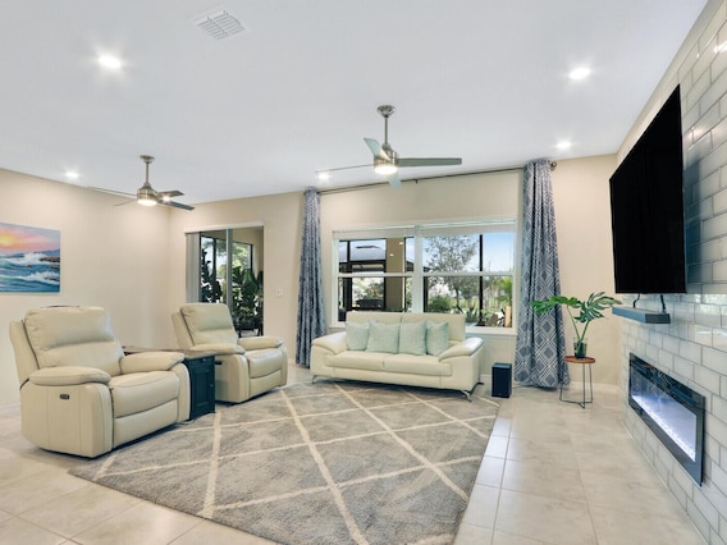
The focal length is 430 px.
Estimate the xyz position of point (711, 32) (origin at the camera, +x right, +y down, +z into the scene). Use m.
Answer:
(1.83, -1.26, 2.33)

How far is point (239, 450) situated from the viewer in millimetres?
3203

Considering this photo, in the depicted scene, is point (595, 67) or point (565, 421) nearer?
point (595, 67)

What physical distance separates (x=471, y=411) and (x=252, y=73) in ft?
11.8

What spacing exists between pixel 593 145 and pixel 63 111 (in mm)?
5280

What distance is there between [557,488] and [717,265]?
155cm

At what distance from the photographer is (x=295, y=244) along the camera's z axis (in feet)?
22.5

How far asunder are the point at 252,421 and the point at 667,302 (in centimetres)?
336

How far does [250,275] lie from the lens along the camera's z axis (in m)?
7.91

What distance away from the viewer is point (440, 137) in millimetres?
4459

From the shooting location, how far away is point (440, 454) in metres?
3.18

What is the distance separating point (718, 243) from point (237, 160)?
15.3ft

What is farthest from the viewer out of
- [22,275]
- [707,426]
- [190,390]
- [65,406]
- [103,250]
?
[103,250]

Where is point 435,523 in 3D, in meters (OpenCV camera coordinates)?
(0.37, 1.30, 2.24)

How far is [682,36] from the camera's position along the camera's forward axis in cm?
277

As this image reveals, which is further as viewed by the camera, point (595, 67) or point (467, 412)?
point (467, 412)

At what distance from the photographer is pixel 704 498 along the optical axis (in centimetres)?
213

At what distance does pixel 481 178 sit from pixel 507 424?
321cm

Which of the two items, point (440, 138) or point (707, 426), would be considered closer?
point (707, 426)

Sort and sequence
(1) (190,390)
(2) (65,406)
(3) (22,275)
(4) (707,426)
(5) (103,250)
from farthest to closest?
1. (5) (103,250)
2. (3) (22,275)
3. (1) (190,390)
4. (2) (65,406)
5. (4) (707,426)

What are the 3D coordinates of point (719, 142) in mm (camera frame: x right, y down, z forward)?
(1686, -616, 2097)

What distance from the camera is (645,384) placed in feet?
10.5

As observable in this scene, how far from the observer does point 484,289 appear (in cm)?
587
